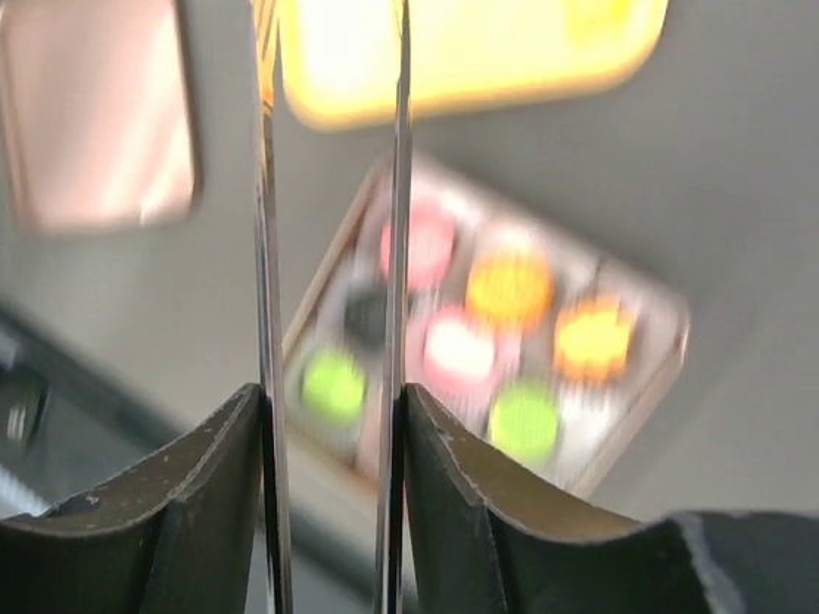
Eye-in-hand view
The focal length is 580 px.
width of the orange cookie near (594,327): 3.9 cm
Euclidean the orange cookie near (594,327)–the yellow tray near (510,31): 17.6 cm
